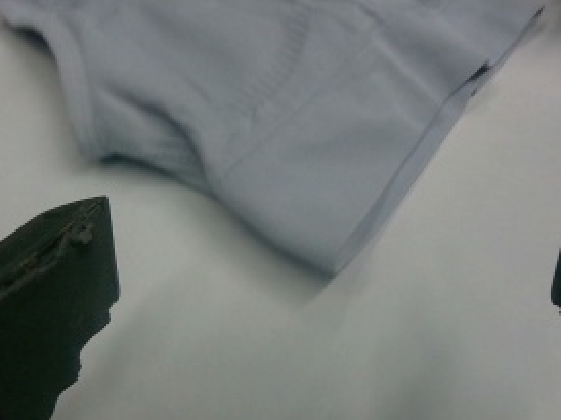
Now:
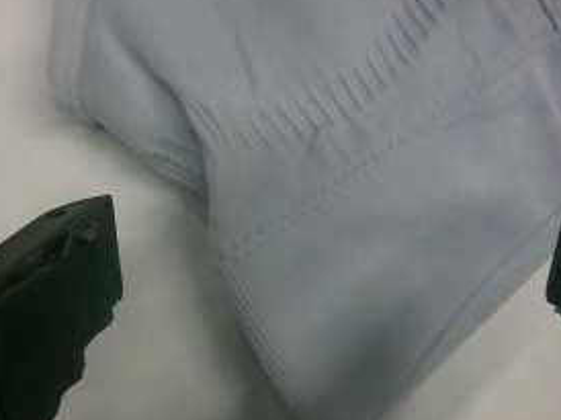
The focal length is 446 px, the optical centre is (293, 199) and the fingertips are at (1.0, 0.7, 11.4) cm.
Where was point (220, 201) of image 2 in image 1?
[207, 155]
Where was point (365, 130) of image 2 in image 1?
[285, 102]
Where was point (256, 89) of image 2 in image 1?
[209, 98]
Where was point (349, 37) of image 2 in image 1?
[256, 58]
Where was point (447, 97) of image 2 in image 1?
[329, 72]
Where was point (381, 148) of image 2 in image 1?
[299, 108]
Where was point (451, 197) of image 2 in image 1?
[353, 126]
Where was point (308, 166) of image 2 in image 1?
[256, 127]
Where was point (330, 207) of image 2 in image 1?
[278, 144]
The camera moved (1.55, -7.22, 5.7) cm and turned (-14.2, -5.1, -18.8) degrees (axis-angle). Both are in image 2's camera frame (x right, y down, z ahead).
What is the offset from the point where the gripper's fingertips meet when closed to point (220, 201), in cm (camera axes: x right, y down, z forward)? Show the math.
In image 1: (207, 155)
Lens distortion: small
Without the rotation = (207, 155) rotated by (14.2, 5.1, 18.8) degrees = (281, 20)
Shift in y = 20 − 201 = -181 px
Pixels from centre = 20 − 199 = -179 px
Depth = (focal length × move down − pixels from centre × move ahead) / shift = (446 × (-7.22) − (-179) × 5.7) / (-181) = (-3220.12 − (-1020.3)) / (-181) = -2199.82 / (-181) = 12.2 cm
Right of the camera = (x − centre x) × depth / focal length = (220 − 293) × 12.2 / 446 = -2.0 cm
Down from the camera = (y − centre y) × depth / focal length = (201 − 199) × 12.2 / 446 = 0.1 cm
Offset = (right, down, depth) − fingertips = (-2.0, 0.1, 12.2) − (1.0, 0.7, 11.4) = (-3.0, -0.6, 0.8) cm
Between the fingers? maybe
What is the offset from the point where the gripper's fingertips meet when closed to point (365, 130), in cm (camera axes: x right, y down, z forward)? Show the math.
In image 1: (285, 102)
Lens distortion: small
Without the rotation = (285, 102) rotated by (14.2, 5.1, 18.8) degrees = (379, -12)
Shift in y = -12 − 130 = -142 px
Pixels from centre = -12 − 199 = -211 px
Depth = (focal length × move down − pixels from centre × move ahead) / shift = (446 × (-7.22) − (-211) × 5.7) / (-142) = (-3220.12 − (-1202.7)) / (-142) = -2017.42 / (-142) = 14.2 cm
Right of the camera = (x − centre x) × depth / focal length = (365 − 293) × 14.2 / 446 = 2.3 cm
Down from the camera = (y − centre y) × depth / focal length = (130 − 199) × 14.2 / 446 = -2.2 cm
Offset = (right, down, depth) − fingertips = (2.3, -2.2, 14.2) − (1.0, 0.7, 11.4) = (1.3, -2.9, 2.8) cm
Between the fingers? no
